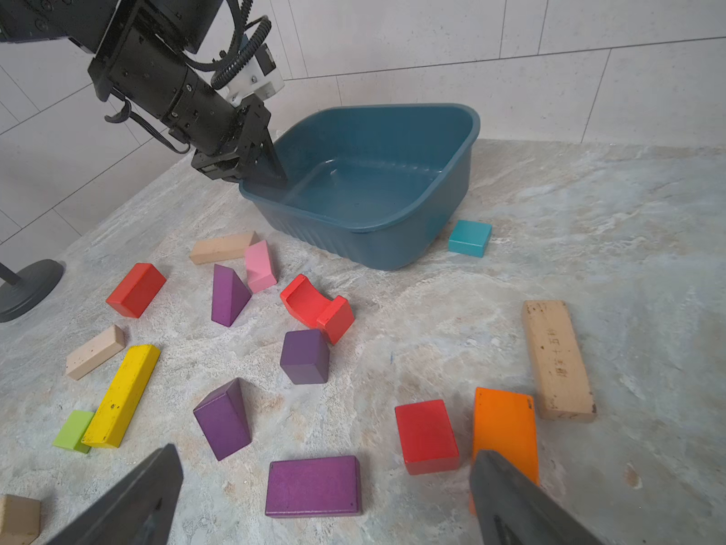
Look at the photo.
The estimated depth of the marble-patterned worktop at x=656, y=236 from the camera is 26.9 centimeters.
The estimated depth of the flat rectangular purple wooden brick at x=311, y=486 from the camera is 18.3 centimeters.
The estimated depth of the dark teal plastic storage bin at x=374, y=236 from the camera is 25.1 centimeters.
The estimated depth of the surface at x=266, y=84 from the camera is 29.3 centimeters.
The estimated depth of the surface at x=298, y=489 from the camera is 18.3 centimeters.
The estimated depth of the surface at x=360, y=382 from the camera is 23.6 centimeters.
